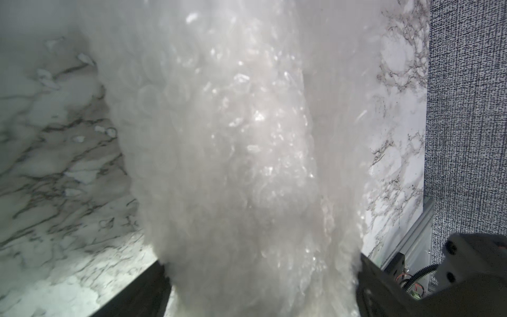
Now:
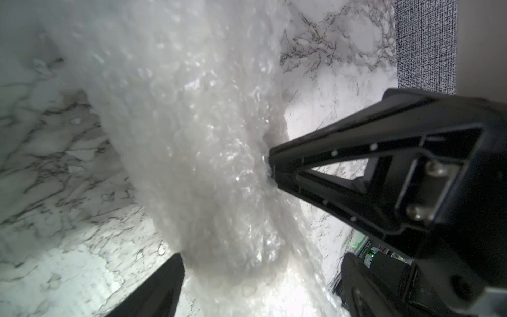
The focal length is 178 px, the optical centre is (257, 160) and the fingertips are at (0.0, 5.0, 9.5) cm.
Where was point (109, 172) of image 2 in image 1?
[110, 196]
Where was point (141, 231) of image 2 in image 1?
[140, 262]
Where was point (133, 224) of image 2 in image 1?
[131, 254]
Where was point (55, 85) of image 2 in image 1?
[60, 99]
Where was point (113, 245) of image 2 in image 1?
[107, 277]
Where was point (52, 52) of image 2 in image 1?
[63, 61]
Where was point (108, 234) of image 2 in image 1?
[102, 265]
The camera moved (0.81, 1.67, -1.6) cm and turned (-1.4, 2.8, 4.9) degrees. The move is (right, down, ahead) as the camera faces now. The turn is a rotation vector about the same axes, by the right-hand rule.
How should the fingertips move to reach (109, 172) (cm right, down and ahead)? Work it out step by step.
In image 1: (110, 196)
Lens distortion: small
Corrected for the turn = (110, 196) rotated by (1.4, -2.8, -4.9) degrees = (99, 206)
Disparity in y = 206 − 172 = 34 px
Pixels from centre = 206 − 160 = 46 px
Depth = (focal length × move down − pixels from centre × move ahead) / disparity = (178 × 1.67 − 46 × (-1.6)) / 34 = (297.26 − (-73.6)) / 34 = 370.86 / 34 = 10.9 cm
Right of the camera = (x − centre x) × depth / focal length = (109 − 257) × 10.9 / 178 = -9.1 cm
Down from the camera = (y − centre y) × depth / focal length = (172 − 160) × 10.9 / 178 = 0.7 cm
From the fingertips = (right, down, depth) − fingertips = (-9.1, 0.7, 10.9) − (0.0, 5.0, 9.5) = (-9.1, -4.3, 1.4) cm
Would the fingertips close on that exact spot? no
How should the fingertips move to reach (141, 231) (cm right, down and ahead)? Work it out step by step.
In image 1: (140, 262)
Lens distortion: small
Corrected for the turn = (140, 262) rotated by (1.4, -2.8, -4.9) degrees = (138, 270)
Disparity in y = 270 − 231 = 39 px
Pixels from centre = 270 − 160 = 110 px
Depth = (focal length × move down − pixels from centre × move ahead) / disparity = (178 × 1.67 − 110 × (-1.6)) / 39 = (297.26 − (-176)) / 39 = 473.26 / 39 = 12.1 cm
Right of the camera ≈ -7.9 cm
Down from the camera ≈ 4.5 cm
From the fingertips = (right, down, depth) − fingertips = (-7.9, 4.5, 12.1) − (0.0, 5.0, 9.5) = (-7.9, -0.5, 2.6) cm
Would the fingertips close on that exact spot? no
